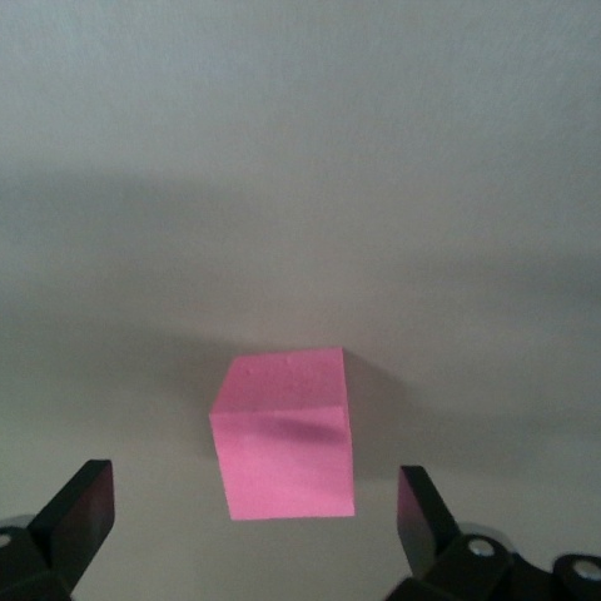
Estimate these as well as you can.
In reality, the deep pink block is six centimetres wide.
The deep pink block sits twenty-one centimetres from the camera.
